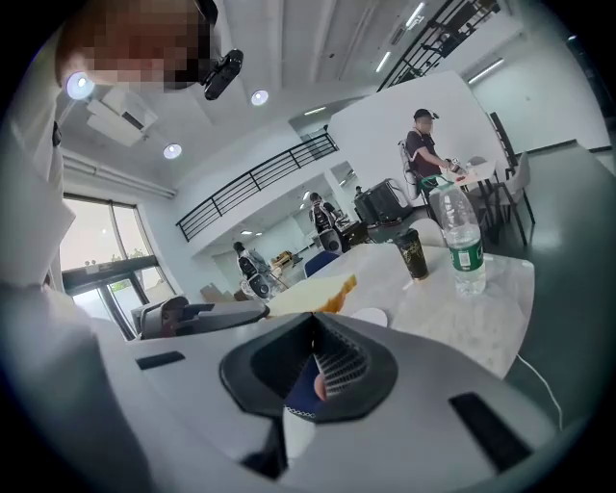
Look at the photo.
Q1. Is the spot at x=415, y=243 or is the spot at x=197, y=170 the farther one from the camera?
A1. The spot at x=197, y=170

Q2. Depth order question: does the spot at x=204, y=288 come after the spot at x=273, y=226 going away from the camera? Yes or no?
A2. No

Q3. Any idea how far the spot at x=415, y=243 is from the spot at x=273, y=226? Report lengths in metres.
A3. Around 5.49 metres

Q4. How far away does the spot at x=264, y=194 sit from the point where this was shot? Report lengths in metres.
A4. Around 4.30 metres

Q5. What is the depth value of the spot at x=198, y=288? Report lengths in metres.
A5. Around 3.57 metres

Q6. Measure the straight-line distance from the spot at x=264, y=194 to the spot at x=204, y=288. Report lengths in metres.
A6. Around 3.42 metres

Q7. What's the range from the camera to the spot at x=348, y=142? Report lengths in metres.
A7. Around 3.64 metres

